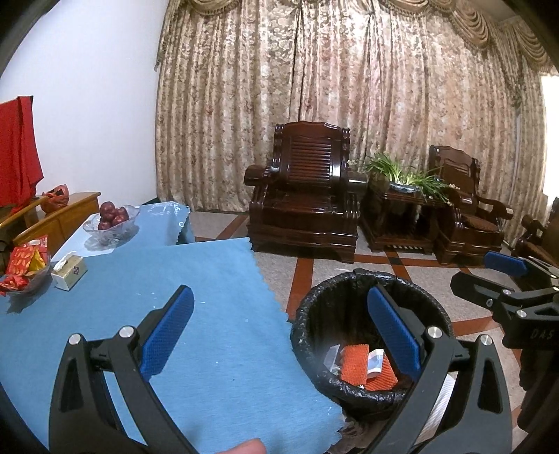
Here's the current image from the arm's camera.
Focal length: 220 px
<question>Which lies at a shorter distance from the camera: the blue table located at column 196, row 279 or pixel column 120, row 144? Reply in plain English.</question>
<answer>Measured from the camera, the closer of the blue table located at column 196, row 279 and pixel column 120, row 144 is the blue table located at column 196, row 279.</answer>
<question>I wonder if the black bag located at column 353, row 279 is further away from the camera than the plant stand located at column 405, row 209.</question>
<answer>no</answer>
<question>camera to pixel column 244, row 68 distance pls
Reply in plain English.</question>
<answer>Relative to the camera, pixel column 244, row 68 sits at a depth of 5.9 ft.</answer>
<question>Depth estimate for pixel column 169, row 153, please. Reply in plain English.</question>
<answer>In camera coordinates, pixel column 169, row 153 has a depth of 7.4 ft.</answer>
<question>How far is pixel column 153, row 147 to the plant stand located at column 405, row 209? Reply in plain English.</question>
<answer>From pixel column 153, row 147 to the plant stand located at column 405, row 209 it is 10.1 ft.</answer>
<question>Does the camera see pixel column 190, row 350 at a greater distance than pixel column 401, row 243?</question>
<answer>no</answer>
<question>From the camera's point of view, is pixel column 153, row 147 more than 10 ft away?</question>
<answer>no</answer>
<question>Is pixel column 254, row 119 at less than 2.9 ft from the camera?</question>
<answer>no</answer>
